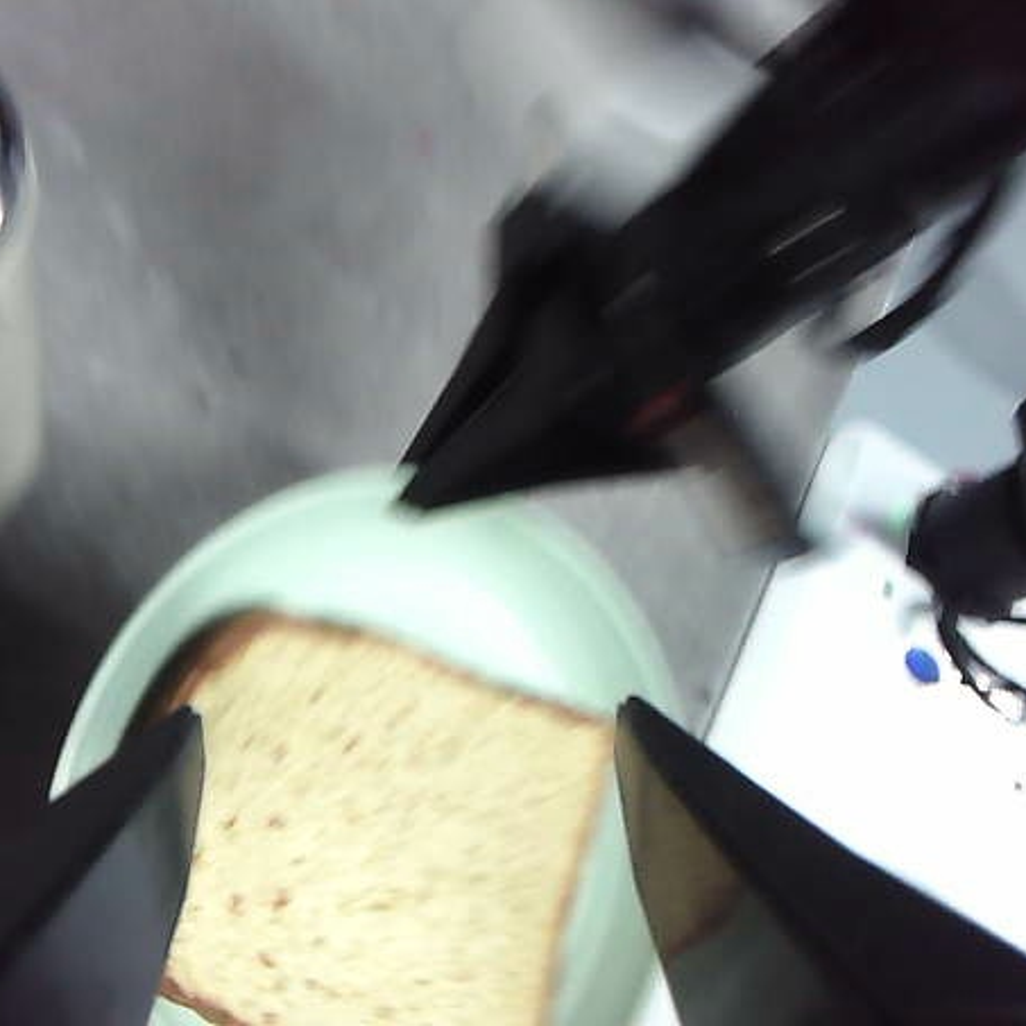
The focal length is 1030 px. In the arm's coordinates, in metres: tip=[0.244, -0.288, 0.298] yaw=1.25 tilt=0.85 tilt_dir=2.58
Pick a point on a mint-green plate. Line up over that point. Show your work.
Mint-green plate: pixel (490, 585)
Spot straight below the gripper: (258, 875)
Gap right in the picture: about 0.065 m
Gap up in the picture: about 0.082 m
Picture right, in the arm's axes = (cos(yaw), sin(yaw)) = (cos(1.25), sin(1.25)) = (0.315, 0.949)
Picture up, in the arm's axes = (-sin(yaw), cos(yaw)) = (-0.949, 0.315)
Move = gap right * picture right + gap up * picture up = 0.065 * (0.315, 0.949) + 0.082 * (-0.949, 0.315) = (-0.057, 0.088) m
New position = tip + move = (0.244, -0.288) + (-0.057, 0.088) = (0.187, -0.200) m
Length of the move = sqrt((-0.057)^2 + 0.088^2) = 0.105 m
Lined up before the move (within 0.02 m)? 0.105 >= 0.02, so no
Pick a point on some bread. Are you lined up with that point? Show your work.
Bread: pixel (399, 809)
Spot straight below the gripper: (258, 875)
Gap right in the picture: about 0.037 m
Gap up in the picture: about 0.016 m
Picture right, in the arm's axes = (cos(yaw), sin(yaw)) = (cos(1.25), sin(1.25)) = (0.315, 0.949)
Picture up, in the arm's axes = (-sin(yaw), cos(yaw)) = (-0.949, 0.315)
Move = gap right * picture right + gap up * picture up = 0.037 * (0.315, 0.949) + 0.016 * (-0.949, 0.315) = (-0.004, 0.040) m
New position = tip + move = (0.244, -0.288) + (-0.004, 0.040) = (0.240, -0.248) m
Length of the move = sqrt((-0.004)^2 + 0.040^2) = 0.040 m
Lined up (within 0.02 m)? 0.040 >= 0.02, so no
